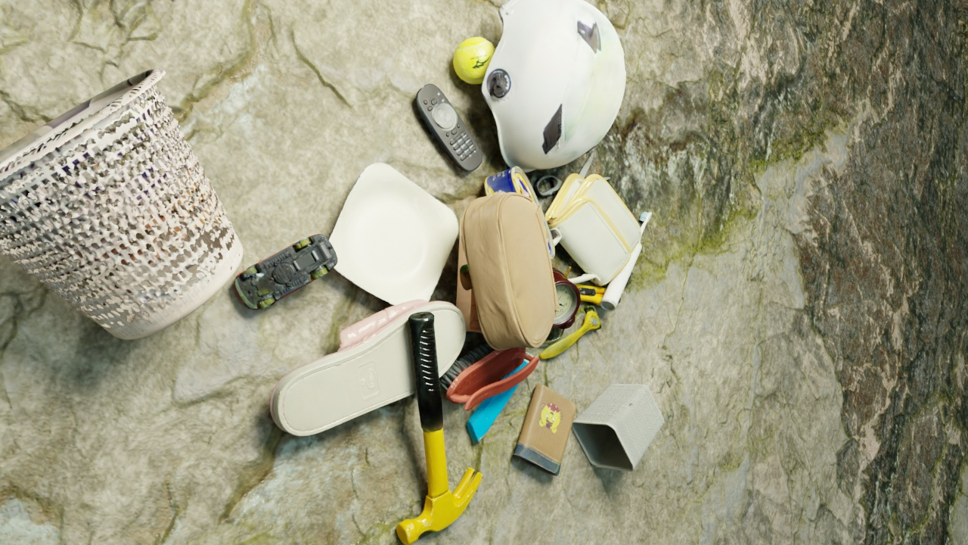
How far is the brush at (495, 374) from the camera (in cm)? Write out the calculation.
Edge pixels: (449, 400), (529, 354)
True size parallel to the image plane ≈ 12.7 cm
Size in the image = √((529 − 449)² + (400 − 354)²) = 92 px
Focal length ≈ 690 px
Distance from the camera = focal length × true size / size in the image = 690 × 12.7 / 92 = 95.2 cm
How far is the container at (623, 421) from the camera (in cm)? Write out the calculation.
Edge pixels: (572, 423), (663, 423)
True size parallel to the image plane ≈ 14.3 cm
Size in the image = 663 − 572 = 91 px
Distance from the camera = focal length × true size / size in the image = 690 × 14.3 / 91 = 108.4 cm
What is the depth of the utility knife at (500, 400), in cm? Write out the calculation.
Edge pixels: (528, 360), (470, 438)
True size parallel to the image plane ≈ 14.1 cm
Size in the image = √((528 − 470)² + (438 − 360)²) = 97 px
Distance from the camera = focal length × true size / size in the image = 690 × 14.1 / 97 = 100.3 cm
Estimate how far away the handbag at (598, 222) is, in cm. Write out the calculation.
Edge pixels: (560, 187), (627, 261)
True size parallel to the image plane ≈ 15.7 cm
Size in the image = √((627 − 560)² + (261 − 187)²) = 100 px
Distance from the camera = focal length × true size / size in the image = 690 × 15.7 / 100 = 108.3 cm
